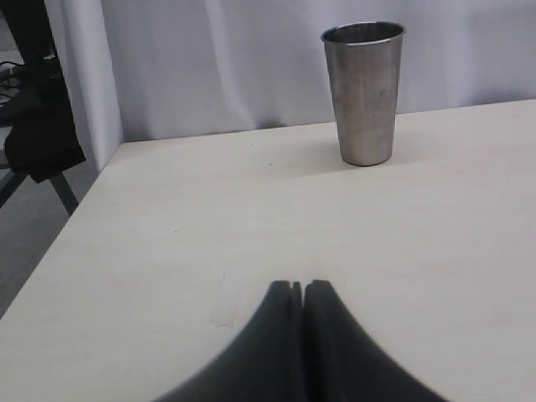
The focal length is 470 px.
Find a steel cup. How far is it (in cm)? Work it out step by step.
Location: (364, 92)
Edges: (360, 23), (384, 161)
Apparent size = sqrt((384 - 360)^2 + (161 - 23)^2) = 140 px
Real size: about 16.2 cm
Depth = focal length * real size / apparent size = 470 * 16.2 / 140 = 54.4 cm
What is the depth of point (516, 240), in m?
0.415
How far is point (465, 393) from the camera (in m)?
0.296
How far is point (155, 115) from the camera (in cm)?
67.1
